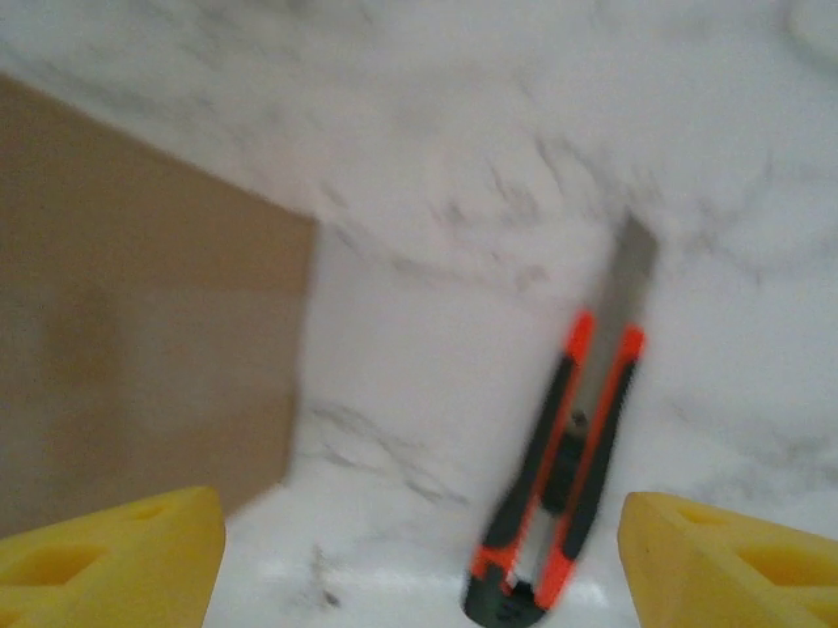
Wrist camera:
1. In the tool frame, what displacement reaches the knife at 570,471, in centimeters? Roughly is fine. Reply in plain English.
The TCP reaches the knife at 570,471 after a tool-frame translation of 6 centimeters to the right, 7 centimeters down and 10 centimeters forward.
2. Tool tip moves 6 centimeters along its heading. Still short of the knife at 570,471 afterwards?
Yes
